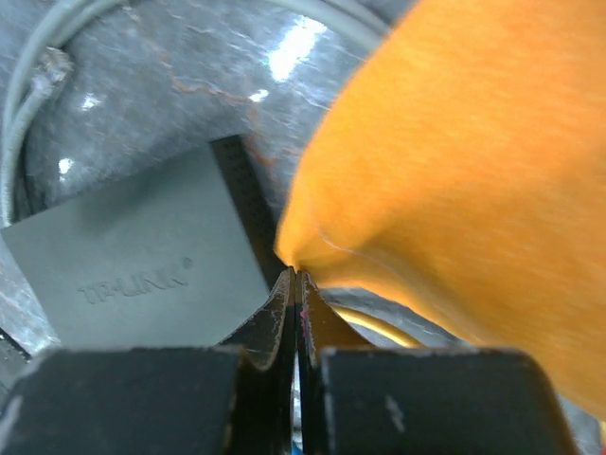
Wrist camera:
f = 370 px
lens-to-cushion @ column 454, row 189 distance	4.8 in
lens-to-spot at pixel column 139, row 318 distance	7.6 in
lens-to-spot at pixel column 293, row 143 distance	6.2 in
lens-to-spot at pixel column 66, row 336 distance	8.7 in
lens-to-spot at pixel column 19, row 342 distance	12.3 in
